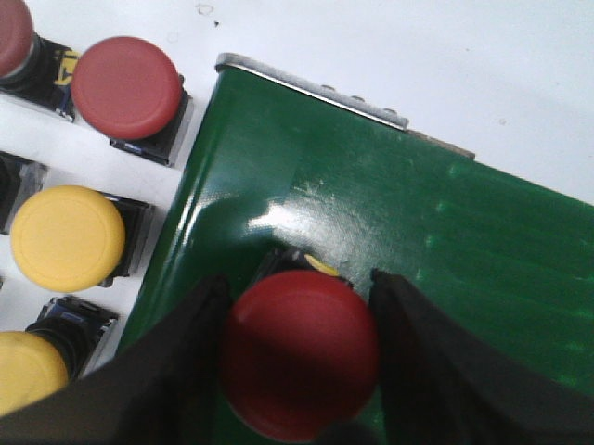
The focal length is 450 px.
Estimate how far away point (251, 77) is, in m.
0.179
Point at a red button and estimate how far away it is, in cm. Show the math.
Location: (299, 362)
Opposite edges: (250, 427), (348, 282)
Apparent size = √((348 − 250)² + (427 − 282)²) = 175 px
Actual size ≈ 4.1 cm
Distance from the camera = focal length × actual size / apparent size = 450 × 4.1 / 175 = 10.5 cm
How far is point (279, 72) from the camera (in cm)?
18.0
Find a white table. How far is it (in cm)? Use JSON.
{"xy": [389, 45], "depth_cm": 26.2}
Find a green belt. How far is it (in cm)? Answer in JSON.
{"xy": [445, 268], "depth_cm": 18.7}
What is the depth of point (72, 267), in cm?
16.2
